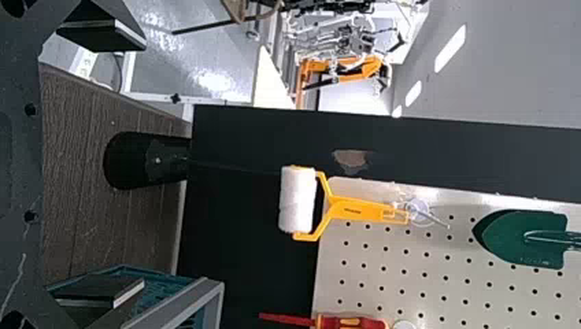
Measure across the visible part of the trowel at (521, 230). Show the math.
True size ≈ 6.0 cm
Edges: (518, 263), (524, 210)
Size in pixels = √((524 - 518)² + (263 - 210)²) = 53 px
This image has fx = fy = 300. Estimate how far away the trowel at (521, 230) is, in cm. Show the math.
Depth = focal length · true size / size in pixels = 300 · 6.0 / 53 = 34.0 cm
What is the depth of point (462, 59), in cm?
323.2
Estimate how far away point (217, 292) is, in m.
0.373
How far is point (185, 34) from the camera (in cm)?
176.9
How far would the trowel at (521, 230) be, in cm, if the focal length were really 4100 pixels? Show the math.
Depth = focal length · true size / size in pixels = 4100 · 6.0 / 53 = 464.2 cm
